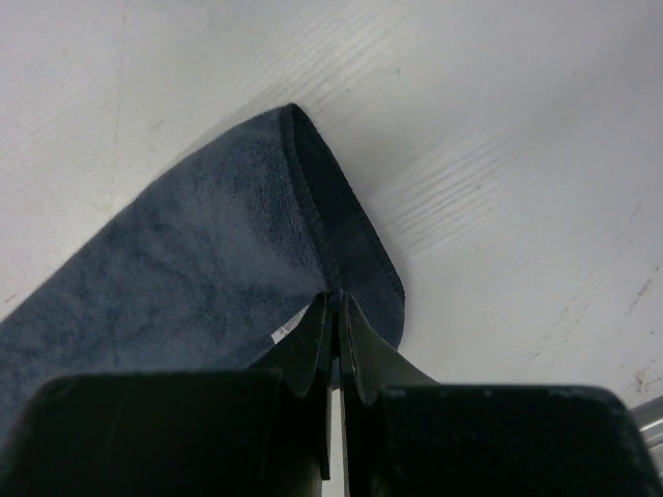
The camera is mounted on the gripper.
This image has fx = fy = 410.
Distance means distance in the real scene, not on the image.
Length of the straight line joining pixel (130, 85) and pixel (141, 233)? Answer: It comes to 3.0 in.
Which of these is closer to the viewer: pixel (141, 233) or pixel (514, 390)? Answer: Going with pixel (514, 390).
Does the gap between the lens and pixel (305, 156) exceed 20 in? (Y/N) Answer: N
